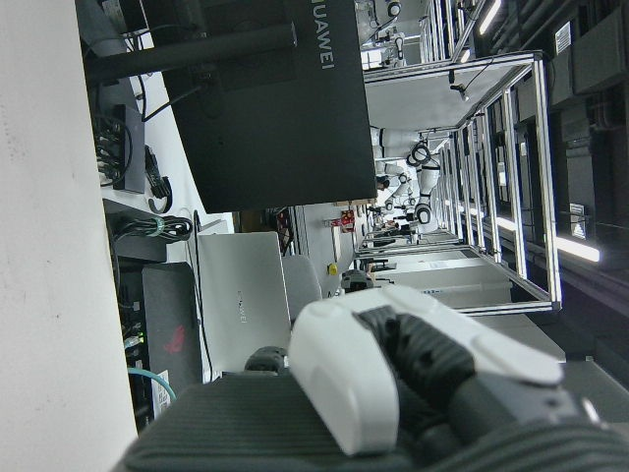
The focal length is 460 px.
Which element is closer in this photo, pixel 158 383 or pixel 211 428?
pixel 211 428

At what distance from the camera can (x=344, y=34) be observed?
662 mm

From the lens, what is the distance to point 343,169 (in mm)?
766

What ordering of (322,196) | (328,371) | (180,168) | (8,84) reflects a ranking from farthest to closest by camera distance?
(180,168)
(322,196)
(8,84)
(328,371)

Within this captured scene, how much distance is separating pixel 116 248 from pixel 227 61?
13.32 inches

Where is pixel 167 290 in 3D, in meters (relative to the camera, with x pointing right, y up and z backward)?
(-0.267, -0.092, -0.821)

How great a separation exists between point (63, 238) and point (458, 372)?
0.545 metres

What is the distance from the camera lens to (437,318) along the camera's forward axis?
10.1cm

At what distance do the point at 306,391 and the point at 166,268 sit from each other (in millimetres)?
778

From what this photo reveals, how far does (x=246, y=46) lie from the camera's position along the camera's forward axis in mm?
643

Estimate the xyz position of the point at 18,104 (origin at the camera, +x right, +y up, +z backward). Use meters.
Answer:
(-0.312, 0.141, -0.475)

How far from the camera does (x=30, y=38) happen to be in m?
0.498

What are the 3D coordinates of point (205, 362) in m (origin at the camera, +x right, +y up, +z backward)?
(-0.232, -0.260, -0.964)

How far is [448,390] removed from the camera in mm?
85

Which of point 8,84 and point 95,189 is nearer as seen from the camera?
point 8,84

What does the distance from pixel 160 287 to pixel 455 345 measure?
77.0 centimetres

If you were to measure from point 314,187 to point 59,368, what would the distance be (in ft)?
1.552

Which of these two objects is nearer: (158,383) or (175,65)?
(175,65)

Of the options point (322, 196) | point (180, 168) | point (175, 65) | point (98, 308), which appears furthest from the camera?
point (180, 168)

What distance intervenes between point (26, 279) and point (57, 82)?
0.236 meters

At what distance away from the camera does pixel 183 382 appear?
0.840 m

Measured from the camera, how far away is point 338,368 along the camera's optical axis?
0.085 meters

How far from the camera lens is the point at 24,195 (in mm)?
474
